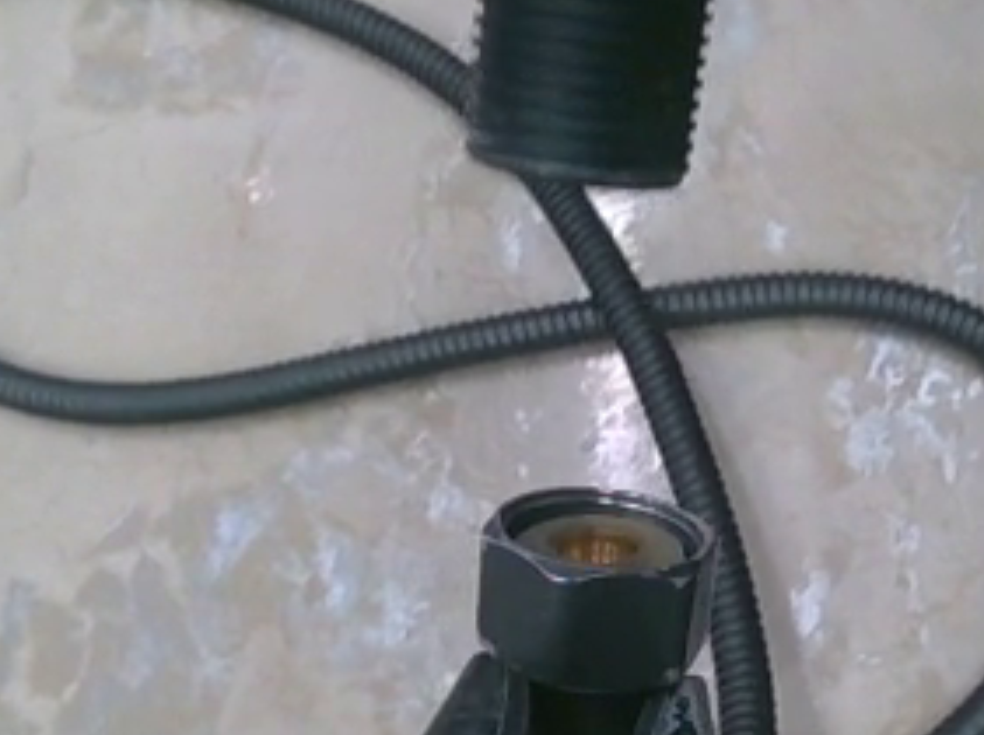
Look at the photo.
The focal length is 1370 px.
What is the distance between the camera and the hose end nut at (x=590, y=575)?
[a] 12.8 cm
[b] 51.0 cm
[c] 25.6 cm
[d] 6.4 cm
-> a
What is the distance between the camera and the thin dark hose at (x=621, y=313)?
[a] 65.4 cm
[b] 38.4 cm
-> b
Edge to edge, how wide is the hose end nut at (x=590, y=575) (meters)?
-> 0.022 m
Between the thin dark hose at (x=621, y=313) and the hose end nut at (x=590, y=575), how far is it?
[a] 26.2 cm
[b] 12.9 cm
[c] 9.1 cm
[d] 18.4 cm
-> a
